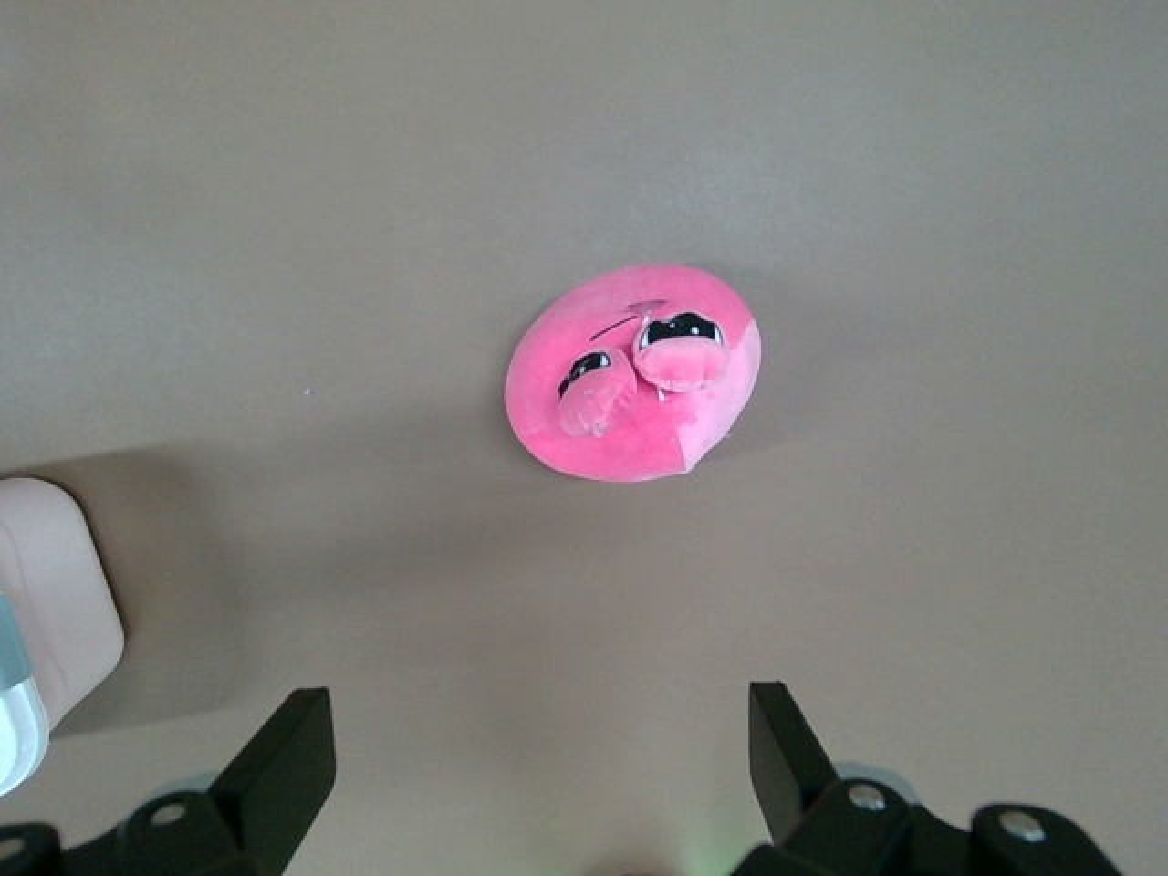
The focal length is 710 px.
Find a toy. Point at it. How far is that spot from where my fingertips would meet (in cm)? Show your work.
Where the fingertips would meet: at (541, 698), depth ≈ 16.4 cm
Toy: at (630, 375), depth ≈ 41.1 cm
Forward = object depth - fingertip depth = 41.1 - 16.4 = 24.7 cm
Right of the fingertips ≈ 3.5 cm
Down from the fingertips ≈ -9.8 cm
Straight-line distance = √(forward² + right² + down²) = √(24.7² + 3.5² + (-9.8)²) = 26.8 cm
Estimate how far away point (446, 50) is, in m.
0.539
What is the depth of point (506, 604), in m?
0.636
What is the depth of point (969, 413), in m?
0.589
